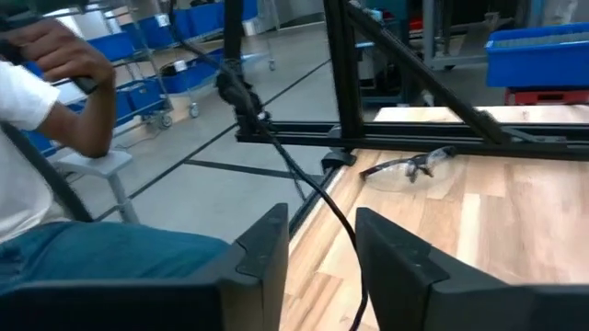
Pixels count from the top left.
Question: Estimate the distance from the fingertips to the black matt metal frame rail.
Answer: approx. 42.3 cm

